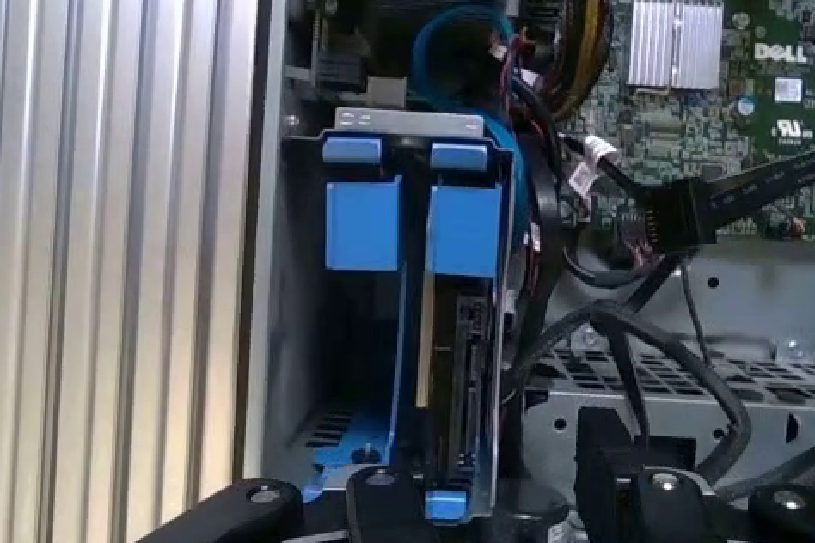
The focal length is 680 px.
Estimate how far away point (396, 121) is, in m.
0.199
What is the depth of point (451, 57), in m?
0.273
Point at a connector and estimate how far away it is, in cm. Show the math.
Pixel: (680, 217)
Edge pixels: (673, 183), (684, 251)
Span in pixels = sqrt((684 - 673)^2 + (251 - 183)^2) = 69 px
True span ≈ 1.4 cm
Depth = focal length * true span / span in pixels = 680 * 1.4 / 69 = 13.8 cm
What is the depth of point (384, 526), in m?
0.098
